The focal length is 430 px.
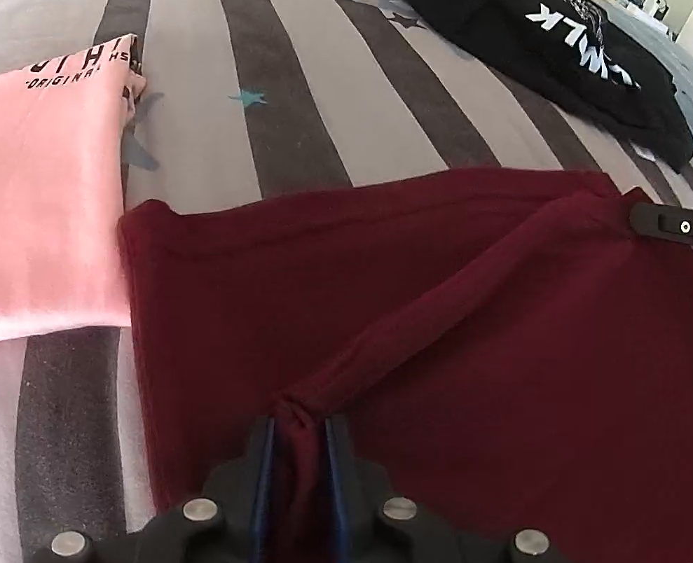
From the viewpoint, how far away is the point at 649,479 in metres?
0.132

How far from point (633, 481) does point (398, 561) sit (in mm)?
130

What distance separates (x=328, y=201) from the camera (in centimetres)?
16.8

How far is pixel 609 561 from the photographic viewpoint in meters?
0.111

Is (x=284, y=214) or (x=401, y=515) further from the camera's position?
(x=284, y=214)

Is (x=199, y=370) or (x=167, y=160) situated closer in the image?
(x=199, y=370)

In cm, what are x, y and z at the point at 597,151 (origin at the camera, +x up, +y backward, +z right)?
(10.2, -28.1, 19.5)

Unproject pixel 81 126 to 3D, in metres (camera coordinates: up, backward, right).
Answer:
(0.070, -0.151, -0.111)

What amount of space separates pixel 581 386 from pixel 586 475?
3.5 centimetres

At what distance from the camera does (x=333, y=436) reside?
9.9 centimetres

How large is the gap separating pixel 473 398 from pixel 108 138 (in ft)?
0.555

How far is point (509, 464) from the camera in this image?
0.126 meters

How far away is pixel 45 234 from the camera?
126 millimetres

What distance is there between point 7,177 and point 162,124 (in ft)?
0.279

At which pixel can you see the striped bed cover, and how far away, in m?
(282, 64), 0.246 m

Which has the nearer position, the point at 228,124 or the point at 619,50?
the point at 228,124

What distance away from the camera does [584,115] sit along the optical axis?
0.308m

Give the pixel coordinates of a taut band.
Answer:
(450, 288)

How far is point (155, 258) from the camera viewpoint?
0.126m
